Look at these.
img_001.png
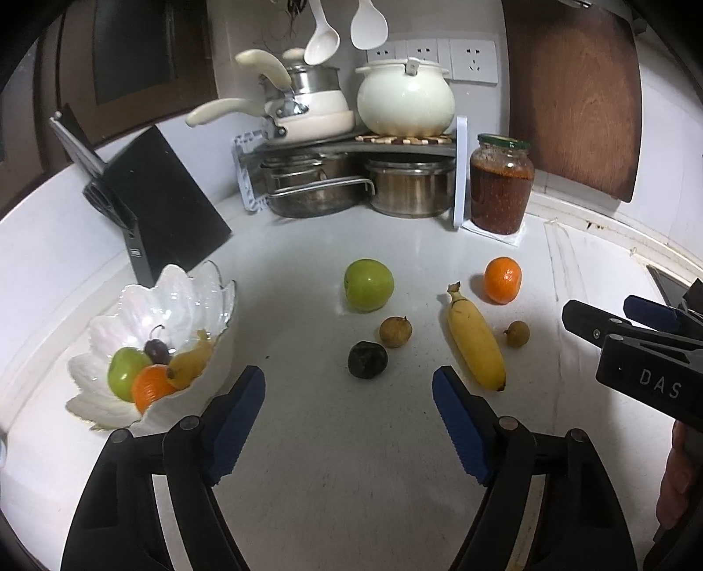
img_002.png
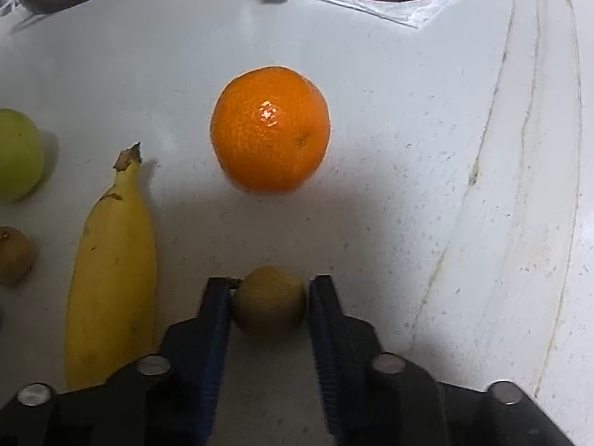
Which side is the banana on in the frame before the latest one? right
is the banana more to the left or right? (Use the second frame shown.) left
